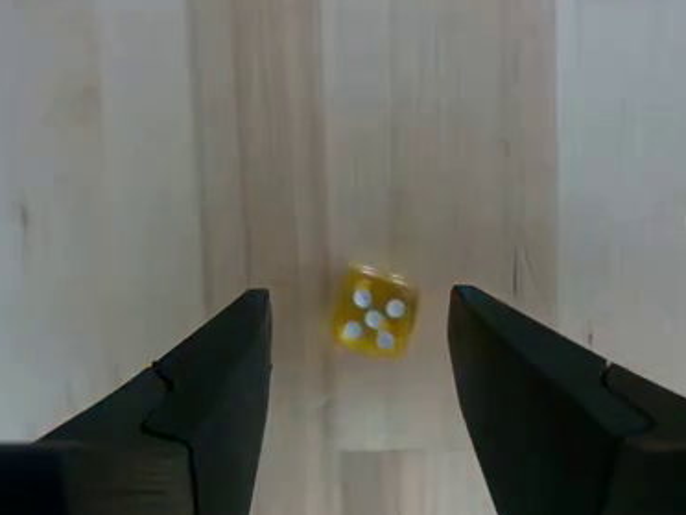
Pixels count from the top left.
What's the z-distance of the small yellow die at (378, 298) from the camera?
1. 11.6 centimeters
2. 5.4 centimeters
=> 1. 11.6 centimeters
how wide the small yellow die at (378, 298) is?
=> 1.5 centimeters
